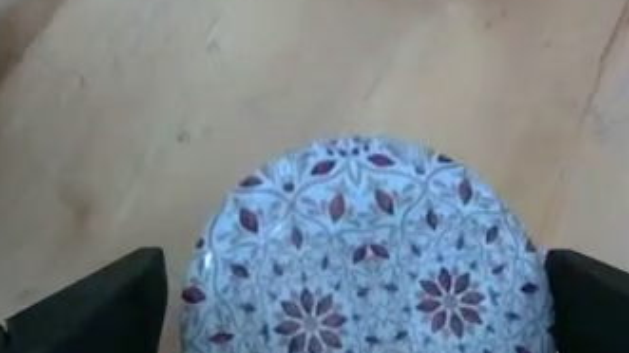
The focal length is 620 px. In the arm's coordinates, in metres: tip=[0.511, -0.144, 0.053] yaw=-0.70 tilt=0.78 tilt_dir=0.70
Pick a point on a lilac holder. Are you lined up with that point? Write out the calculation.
Lilac holder: at (367, 317)
Going straight down, the gripper lands at: (358, 273)
Offset right in the image ≈ 0.000 m
Offset up in the image ≈ -0.009 m
Image right, in the arm's axes = (cos(yaw), sin(yaw)) = (cos(-0.70), sin(-0.70)) = (0.765, -0.644)
Image up, in the arm's axes = (-sin(yaw), cos(yaw)) = (0.644, 0.765)
Move = offset right · image right + offset up · image up = 0.000 · (0.765, -0.644) + (-0.009) · (0.644, 0.765) = (-0.006, -0.007) m
Target = tip + move = (0.511, -0.144) + (-0.006, -0.007) = (0.505, -0.151) m
Distance to move = √((-0.006)² + (-0.007)²) = 0.009 m
Lined up (within 0.02 m)? 0.009 < 0.02, so yes
